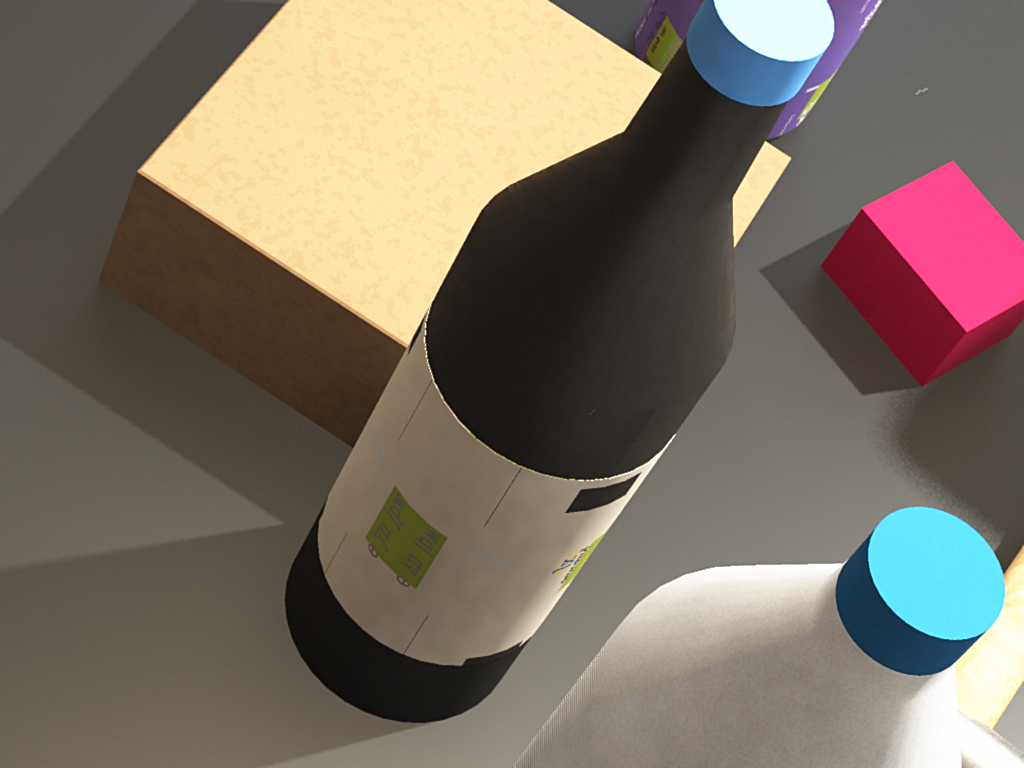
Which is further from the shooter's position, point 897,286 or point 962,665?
point 897,286

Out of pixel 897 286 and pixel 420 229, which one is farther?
pixel 897 286

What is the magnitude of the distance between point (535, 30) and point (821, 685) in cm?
42.4

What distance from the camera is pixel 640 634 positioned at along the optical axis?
0.600m

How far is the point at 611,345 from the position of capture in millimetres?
691

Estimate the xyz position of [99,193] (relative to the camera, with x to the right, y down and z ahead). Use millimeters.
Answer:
(-138, -64, 919)

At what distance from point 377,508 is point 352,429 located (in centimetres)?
11.3

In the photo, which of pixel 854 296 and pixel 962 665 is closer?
pixel 962 665

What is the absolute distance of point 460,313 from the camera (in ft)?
2.342

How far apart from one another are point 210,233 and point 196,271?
2.1 cm

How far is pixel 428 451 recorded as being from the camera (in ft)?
2.448

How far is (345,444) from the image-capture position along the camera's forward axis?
35.30 inches

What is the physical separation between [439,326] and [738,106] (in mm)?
125

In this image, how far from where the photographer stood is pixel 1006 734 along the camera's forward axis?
0.920 meters

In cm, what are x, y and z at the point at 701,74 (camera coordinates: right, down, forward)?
(4.4, -7.2, 63.7)

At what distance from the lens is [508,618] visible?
2.616 feet

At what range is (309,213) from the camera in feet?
2.831
